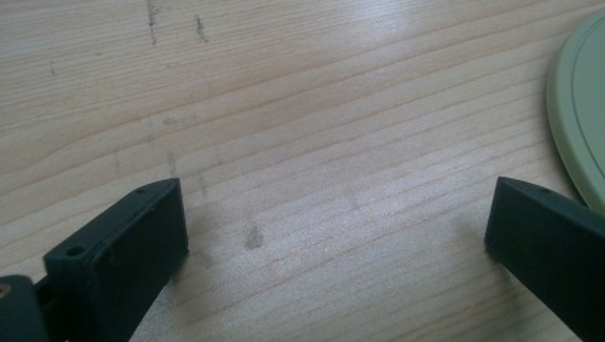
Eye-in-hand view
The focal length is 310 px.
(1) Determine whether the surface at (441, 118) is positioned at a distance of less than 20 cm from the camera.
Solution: yep
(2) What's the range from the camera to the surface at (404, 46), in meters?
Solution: around 0.14 m
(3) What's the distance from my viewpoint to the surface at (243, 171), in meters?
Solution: around 0.11 m
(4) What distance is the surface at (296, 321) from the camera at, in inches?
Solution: around 4 in
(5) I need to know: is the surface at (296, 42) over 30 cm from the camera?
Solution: nope
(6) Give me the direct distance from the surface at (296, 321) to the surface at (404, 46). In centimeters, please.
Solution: around 12 cm
